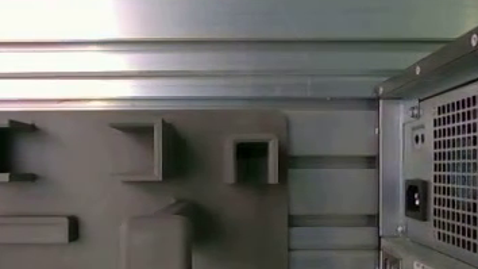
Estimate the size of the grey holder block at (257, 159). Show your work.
Physical size ≈ 3.3 cm
Endpoints: (224, 159), (278, 159)
Apparent size = 278 - 224 = 54 px
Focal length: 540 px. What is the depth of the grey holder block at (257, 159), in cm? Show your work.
Depth = focal length * physical size / apparent size = 540 * 3.3 / 54 = 33.0 cm
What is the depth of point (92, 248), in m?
0.361
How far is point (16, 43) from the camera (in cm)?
37.0
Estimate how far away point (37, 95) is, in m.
0.370
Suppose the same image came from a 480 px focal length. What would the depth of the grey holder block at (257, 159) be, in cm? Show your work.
Depth = focal length * physical size / apparent size = 480 * 3.3 / 54 = 29.3 cm
